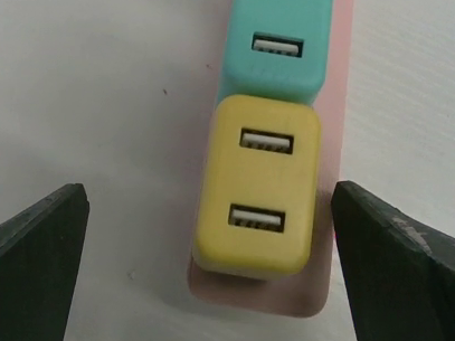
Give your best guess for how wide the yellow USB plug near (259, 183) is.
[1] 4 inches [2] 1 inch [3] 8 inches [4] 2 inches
2
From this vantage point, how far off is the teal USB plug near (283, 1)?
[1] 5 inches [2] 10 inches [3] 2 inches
1
